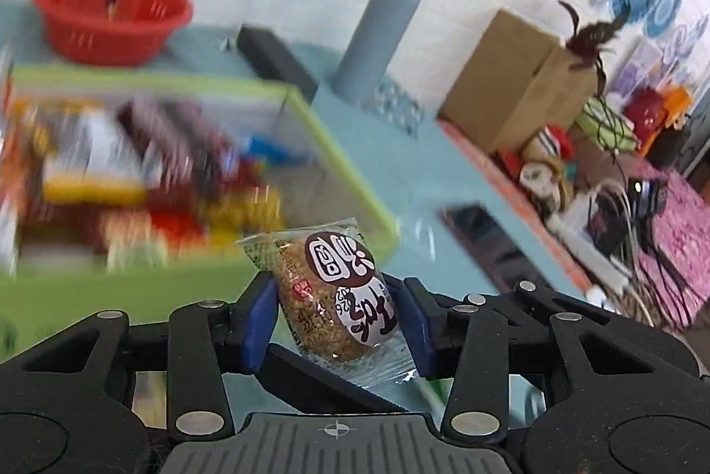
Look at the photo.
If the red basket at x=80, y=34 is the target, which direction of camera turn would correct the aim, left or right?
left

If the robot grabbed at the view's centre and missed the red basket at x=80, y=34, which way should the next attempt move, right or left?
left

